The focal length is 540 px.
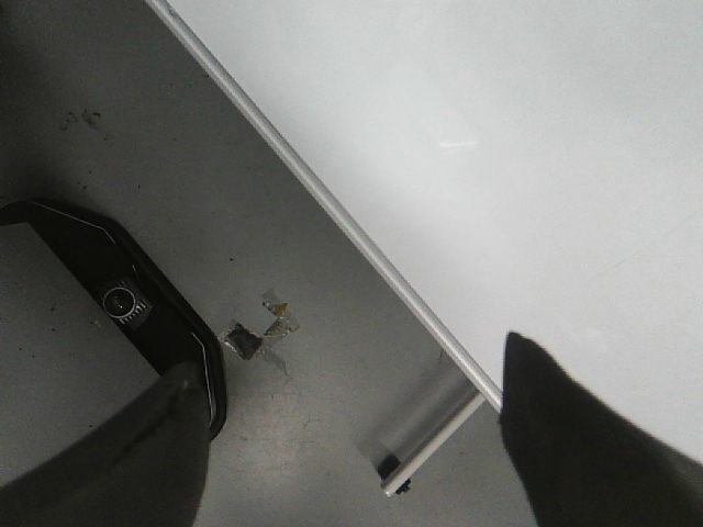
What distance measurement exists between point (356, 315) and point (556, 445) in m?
1.050

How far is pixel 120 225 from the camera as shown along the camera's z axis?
3.525 ft

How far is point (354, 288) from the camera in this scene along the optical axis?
1138mm

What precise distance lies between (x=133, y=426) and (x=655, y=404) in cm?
37.6

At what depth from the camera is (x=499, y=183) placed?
1.145ft

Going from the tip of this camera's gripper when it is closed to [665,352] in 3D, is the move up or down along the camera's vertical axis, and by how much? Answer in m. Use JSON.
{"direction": "down", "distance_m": 0.032}

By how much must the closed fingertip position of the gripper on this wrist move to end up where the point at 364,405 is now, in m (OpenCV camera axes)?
(0.030, 0.289, 1.006)

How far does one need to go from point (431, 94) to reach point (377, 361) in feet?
2.803

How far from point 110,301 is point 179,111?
1.456 ft

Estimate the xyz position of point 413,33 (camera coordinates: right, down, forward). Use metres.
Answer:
(0.040, -0.133, 0.333)

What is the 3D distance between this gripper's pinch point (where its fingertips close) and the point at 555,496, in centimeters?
4.1

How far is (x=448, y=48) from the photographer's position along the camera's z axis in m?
0.324

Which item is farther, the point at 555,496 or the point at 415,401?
the point at 415,401

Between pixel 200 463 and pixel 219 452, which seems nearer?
pixel 200 463

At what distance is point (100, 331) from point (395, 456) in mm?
636

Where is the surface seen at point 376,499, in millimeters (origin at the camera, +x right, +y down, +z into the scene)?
(57, 504, 1107)

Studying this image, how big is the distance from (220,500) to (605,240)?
97.0 centimetres

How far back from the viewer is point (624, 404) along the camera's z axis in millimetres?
380

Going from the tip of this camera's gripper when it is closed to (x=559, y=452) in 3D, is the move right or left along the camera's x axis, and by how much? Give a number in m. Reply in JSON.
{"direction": "right", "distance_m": 0.031}

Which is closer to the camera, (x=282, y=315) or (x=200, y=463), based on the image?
(x=200, y=463)

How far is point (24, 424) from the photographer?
576 mm

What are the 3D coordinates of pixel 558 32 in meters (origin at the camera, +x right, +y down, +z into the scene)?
(0.110, -0.114, 0.285)

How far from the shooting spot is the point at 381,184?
1.344ft

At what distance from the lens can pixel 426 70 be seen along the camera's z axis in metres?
0.340

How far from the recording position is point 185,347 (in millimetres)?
962

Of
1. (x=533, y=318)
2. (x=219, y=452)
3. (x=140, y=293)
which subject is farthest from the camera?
(x=219, y=452)

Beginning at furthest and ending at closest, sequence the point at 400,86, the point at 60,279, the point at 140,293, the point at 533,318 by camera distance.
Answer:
1. the point at 140,293
2. the point at 60,279
3. the point at 533,318
4. the point at 400,86
